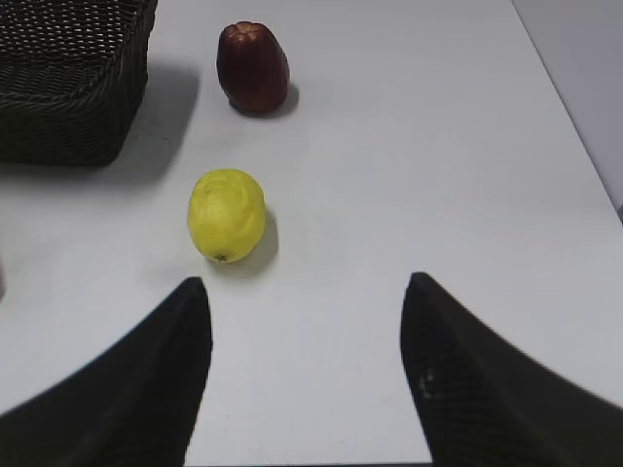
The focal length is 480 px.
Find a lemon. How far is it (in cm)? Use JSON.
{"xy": [228, 208], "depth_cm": 33.1}
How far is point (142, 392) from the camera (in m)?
0.077
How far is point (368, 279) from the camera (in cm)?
36.4
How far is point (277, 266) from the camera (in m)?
0.376
